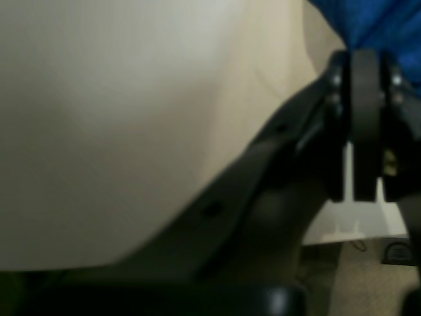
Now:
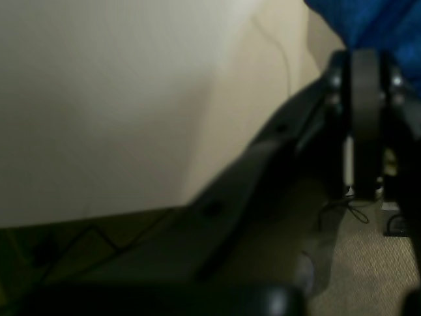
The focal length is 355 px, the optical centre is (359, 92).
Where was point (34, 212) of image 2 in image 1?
[35, 253]
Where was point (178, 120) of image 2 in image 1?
[182, 167]
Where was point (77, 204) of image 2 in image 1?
[79, 247]
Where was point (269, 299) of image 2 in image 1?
on the gripper
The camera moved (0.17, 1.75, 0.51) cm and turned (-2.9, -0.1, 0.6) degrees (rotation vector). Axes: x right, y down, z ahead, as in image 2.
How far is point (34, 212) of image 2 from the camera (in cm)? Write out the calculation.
In image 1: (35, 253)
Lens distortion: too large to triangulate
Depth by eye ≈ 22.3 cm
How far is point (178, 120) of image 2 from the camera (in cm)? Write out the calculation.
In image 1: (182, 167)
Lens distortion: small
Without the rotation = (182, 167) rotated by (2.9, 0.1, -0.6) degrees = (185, 150)
Parallax in y = 150 - 120 = 30 px
Pixels from centre = 150 - 92 = 58 px
Depth = (focal length * move down - pixels from centre * move ahead) / parallax = (355 * 1.75 - 58 * 0.51) / 30 = (621.25 - 29.58) / 30 = 591.67 / 30 = 19.7 cm
